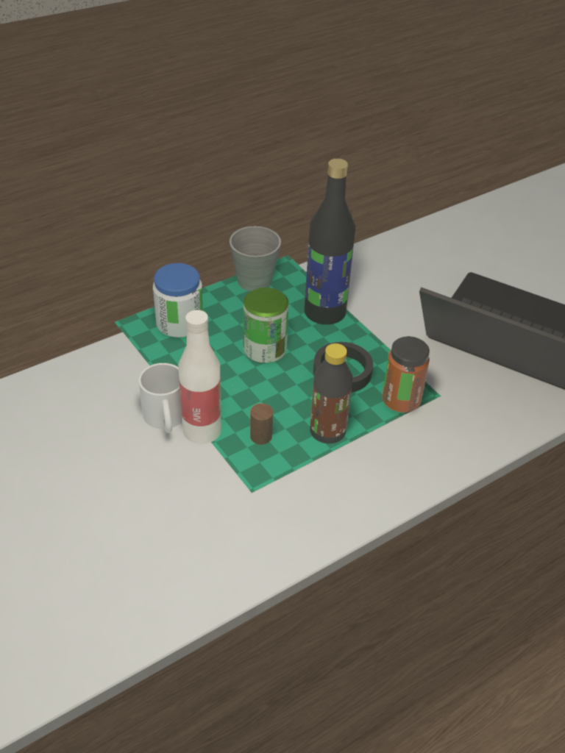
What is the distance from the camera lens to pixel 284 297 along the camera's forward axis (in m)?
1.426

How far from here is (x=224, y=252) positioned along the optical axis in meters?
3.102

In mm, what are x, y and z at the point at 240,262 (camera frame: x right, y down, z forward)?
(-74, -202, 1557)

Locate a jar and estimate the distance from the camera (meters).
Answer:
(176, 297), 1.448 meters

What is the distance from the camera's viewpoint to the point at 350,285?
5.345 feet

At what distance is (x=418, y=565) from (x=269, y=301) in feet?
3.464

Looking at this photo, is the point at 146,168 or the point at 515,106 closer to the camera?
the point at 146,168

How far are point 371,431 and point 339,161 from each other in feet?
1.395

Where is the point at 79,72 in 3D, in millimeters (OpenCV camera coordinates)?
(-938, -1402, 4035)

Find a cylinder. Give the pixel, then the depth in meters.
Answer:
(261, 423), 1.312 meters

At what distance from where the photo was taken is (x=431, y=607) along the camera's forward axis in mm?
2125

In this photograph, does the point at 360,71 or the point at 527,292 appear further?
the point at 360,71

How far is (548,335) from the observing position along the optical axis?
128.8 cm

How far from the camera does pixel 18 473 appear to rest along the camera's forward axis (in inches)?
50.83

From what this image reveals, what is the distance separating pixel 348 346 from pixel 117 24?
11.604 ft

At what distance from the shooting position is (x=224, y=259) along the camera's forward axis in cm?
307.2

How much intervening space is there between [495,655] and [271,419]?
106.1 centimetres

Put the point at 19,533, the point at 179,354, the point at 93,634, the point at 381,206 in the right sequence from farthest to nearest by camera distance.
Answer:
the point at 381,206 → the point at 179,354 → the point at 19,533 → the point at 93,634

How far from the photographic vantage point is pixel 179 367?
4.122 ft
